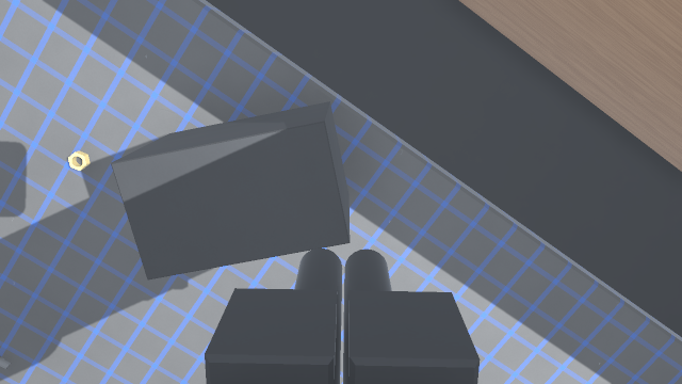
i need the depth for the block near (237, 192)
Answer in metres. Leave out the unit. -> 0.235
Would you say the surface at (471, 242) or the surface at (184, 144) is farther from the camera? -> surface at (471, 242)
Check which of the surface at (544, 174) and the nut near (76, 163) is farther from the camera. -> surface at (544, 174)
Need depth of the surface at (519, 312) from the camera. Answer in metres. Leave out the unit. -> 0.339
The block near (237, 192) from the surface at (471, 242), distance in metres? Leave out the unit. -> 0.158
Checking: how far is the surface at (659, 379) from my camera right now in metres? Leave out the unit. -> 0.351
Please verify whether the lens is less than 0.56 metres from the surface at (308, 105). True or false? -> True.
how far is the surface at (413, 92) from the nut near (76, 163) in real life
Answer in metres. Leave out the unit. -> 0.856
